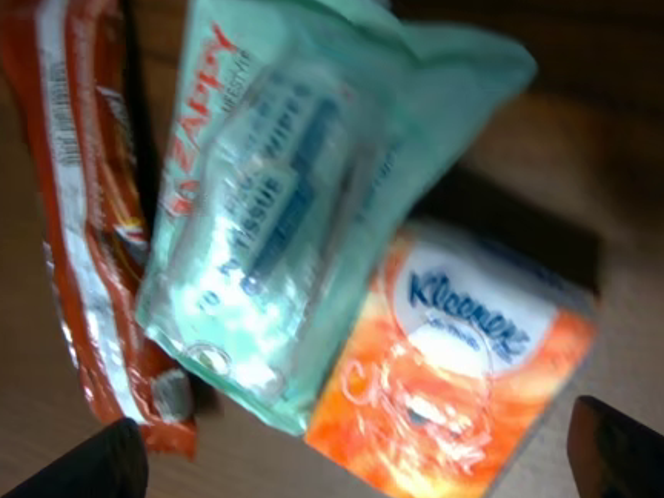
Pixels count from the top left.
Question: If the robot picked up the orange box located at column 464, row 348, which way would it have to carry it in the image to reach the teal pack, down or up?
(1) down (2) up
Answer: 2

Question: Across the image, toward the orange box located at column 464, row 348, which way does the teal pack need to go? Left or right?
(1) left (2) right
Answer: 2

Question: Does 0.014 meters of forward motion overshoot the orange box located at column 464, row 348, in terms of where the gripper's fingertips end up?
(1) Yes (2) No
Answer: 2

